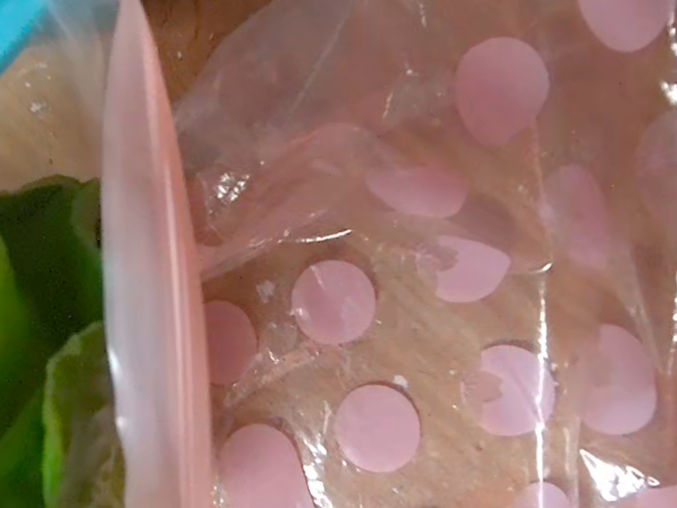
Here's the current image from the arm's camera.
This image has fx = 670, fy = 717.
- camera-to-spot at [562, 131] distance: 0.221 metres
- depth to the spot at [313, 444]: 0.229 metres
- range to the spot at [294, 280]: 0.226 metres
